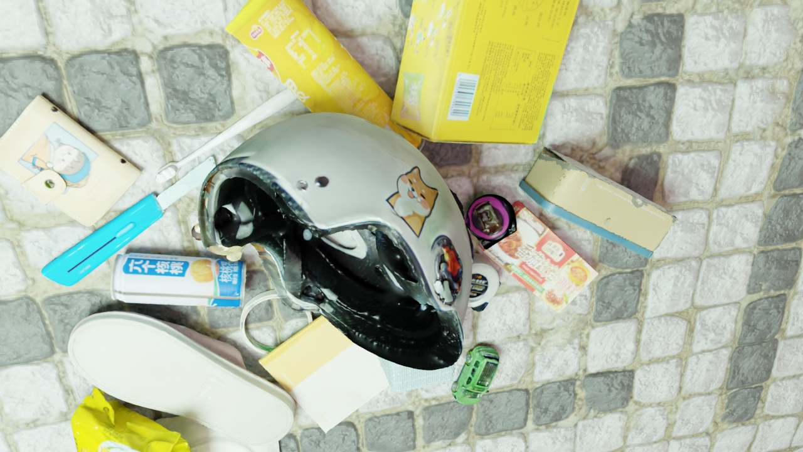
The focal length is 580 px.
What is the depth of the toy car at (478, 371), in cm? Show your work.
Edge pixels: (490, 345), (462, 404)
True size ≈ 8.8 cm
Size in the image = √((490 - 462)² + (404 - 345)²) = 65 px
Distance from the camera = focal length · true size / size in the image = 580 · 8.8 / 65 = 78.5 cm
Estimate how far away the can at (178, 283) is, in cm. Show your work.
Edge pixels: (112, 276), (244, 285)
True size ≈ 14.5 cm
Size in the image = √((244 - 112)² + (285 - 276)²) = 132 px
Distance from the camera = focal length · true size / size in the image = 580 · 14.5 / 132 = 63.7 cm
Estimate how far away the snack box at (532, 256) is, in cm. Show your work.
Edge pixels: (513, 204), (596, 277)
True size ≈ 14.0 cm
Size in the image = √((596 - 513)² + (277 - 204)²) = 111 px
Distance from the camera = focal length · true size / size in the image = 580 · 14.0 / 111 = 73.2 cm
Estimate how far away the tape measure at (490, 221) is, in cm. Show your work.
Edge pixels: (470, 231), (512, 205)
True size ≈ 5.8 cm
Size in the image = √((512 - 470)² + (231 - 205)²) = 49 px
Distance from the camera = focal length · true size / size in the image = 580 · 5.8 / 49 = 68.7 cm
